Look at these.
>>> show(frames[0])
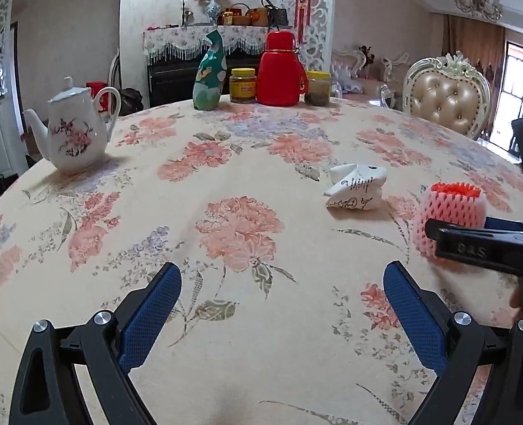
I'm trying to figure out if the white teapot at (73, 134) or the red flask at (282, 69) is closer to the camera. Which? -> The white teapot is closer.
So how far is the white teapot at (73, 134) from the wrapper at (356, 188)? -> Roughly 43.6 centimeters.
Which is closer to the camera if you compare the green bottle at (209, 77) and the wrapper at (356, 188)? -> That's the wrapper.
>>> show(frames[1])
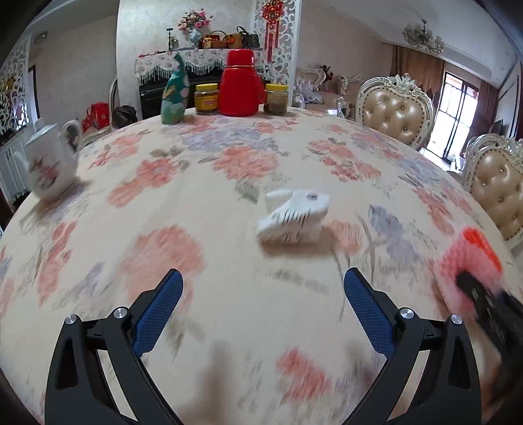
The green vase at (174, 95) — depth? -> 48.9 centimeters, roughly.
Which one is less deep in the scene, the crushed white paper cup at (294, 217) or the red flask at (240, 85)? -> The crushed white paper cup is nearer the lens.
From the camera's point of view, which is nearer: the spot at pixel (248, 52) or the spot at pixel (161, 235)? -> Looks like the spot at pixel (161, 235).
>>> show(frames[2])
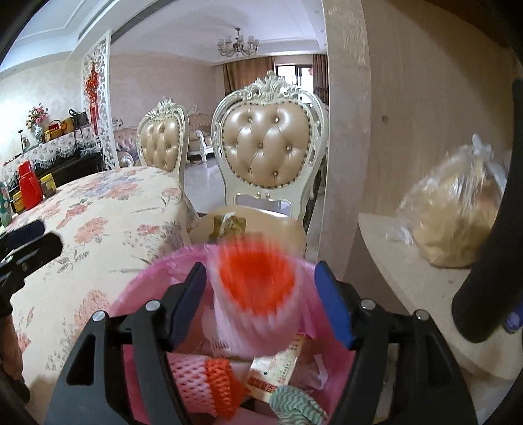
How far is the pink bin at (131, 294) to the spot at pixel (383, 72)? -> It's about 38.6 centimeters.
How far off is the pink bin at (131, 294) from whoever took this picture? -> Around 16.3 centimeters.
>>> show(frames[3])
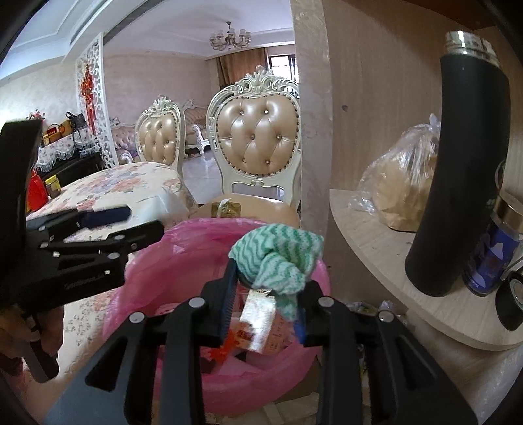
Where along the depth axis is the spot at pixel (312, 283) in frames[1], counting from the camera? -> Close to 18.1 centimeters.
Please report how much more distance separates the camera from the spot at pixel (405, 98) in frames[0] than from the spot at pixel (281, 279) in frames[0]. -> My estimate is 95.8 centimeters.
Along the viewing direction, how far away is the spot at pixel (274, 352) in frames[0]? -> The spot at pixel (274, 352) in frames[0] sits about 15.6 centimeters away.
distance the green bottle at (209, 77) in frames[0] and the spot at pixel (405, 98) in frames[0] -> Straight line: 114.1 centimeters.
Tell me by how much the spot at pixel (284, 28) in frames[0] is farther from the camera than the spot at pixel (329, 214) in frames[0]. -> The gap is 190.2 centimeters.
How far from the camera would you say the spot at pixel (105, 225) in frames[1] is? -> Looks like 21.2 centimeters.
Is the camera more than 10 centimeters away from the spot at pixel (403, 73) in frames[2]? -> Yes
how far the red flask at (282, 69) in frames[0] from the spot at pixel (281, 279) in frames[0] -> It's about 65.9 centimeters.
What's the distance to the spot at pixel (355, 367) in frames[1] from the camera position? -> Roughly 11.7 centimeters from the viewpoint.
